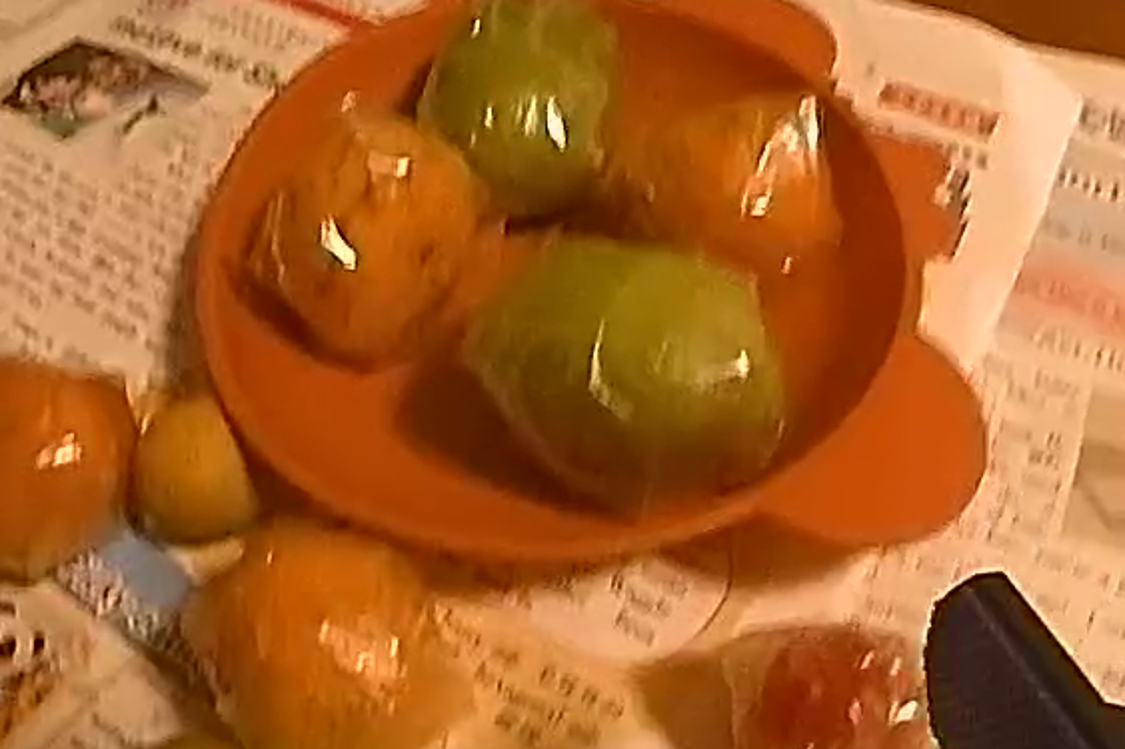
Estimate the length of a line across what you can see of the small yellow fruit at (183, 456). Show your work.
Physical size ~ 2.4 cm
Opposite edges: (169, 400), (206, 539)
Size in pixels = sqrt((206 - 169)**2 + (539 - 400)**2) = 144 px
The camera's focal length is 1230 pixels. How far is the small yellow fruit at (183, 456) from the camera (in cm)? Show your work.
Distance = focal length * physical size / size in pixels = 1230 * 2.4 / 144 = 20.5 cm
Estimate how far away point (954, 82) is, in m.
0.275
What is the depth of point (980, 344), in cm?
22.7
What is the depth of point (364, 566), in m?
0.165
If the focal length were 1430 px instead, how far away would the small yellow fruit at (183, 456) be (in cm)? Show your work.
Distance = focal length * physical size / size in pixels = 1430 * 2.4 / 144 = 23.8 cm
